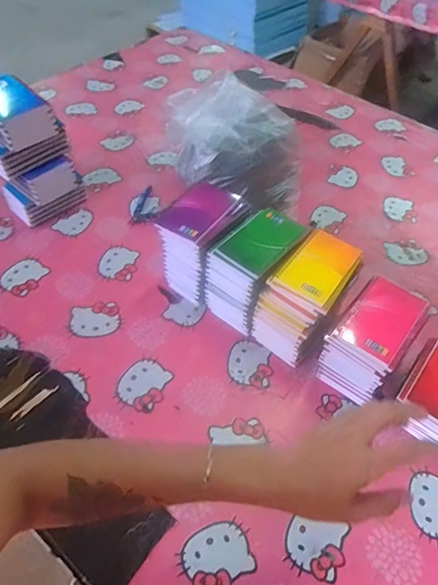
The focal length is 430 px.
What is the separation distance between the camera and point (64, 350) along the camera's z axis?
71.2cm

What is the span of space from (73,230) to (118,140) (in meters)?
0.317

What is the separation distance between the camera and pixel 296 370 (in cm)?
68.8

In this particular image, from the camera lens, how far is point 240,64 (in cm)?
147.8

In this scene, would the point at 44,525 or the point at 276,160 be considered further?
the point at 276,160

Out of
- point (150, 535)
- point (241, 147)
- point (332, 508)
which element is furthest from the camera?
point (241, 147)

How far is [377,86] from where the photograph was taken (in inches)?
91.21

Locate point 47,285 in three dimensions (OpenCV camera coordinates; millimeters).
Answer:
(-309, -13, 799)

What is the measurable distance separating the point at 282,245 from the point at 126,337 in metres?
0.298

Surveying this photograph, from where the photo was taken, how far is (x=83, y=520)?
15.13 inches

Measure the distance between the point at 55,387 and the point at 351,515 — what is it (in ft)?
1.544

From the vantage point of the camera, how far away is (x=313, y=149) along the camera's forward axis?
106.3 cm

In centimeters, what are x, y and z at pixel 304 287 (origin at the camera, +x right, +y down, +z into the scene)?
(12.1, -0.8, 60.5)

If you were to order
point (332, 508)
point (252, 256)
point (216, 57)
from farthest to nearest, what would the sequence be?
point (216, 57) > point (252, 256) > point (332, 508)

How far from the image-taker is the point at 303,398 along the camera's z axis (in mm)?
656

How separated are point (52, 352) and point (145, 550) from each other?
12.98 inches

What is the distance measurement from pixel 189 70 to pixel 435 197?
88.2 centimetres

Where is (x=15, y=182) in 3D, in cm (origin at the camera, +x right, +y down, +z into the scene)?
(-37.4, -20.3, 81.7)

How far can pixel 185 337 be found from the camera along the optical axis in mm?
729

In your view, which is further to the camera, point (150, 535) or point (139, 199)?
point (139, 199)

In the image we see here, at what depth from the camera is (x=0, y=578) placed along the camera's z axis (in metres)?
1.185

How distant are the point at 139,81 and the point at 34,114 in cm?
64.4

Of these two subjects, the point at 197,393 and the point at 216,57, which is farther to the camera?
the point at 216,57
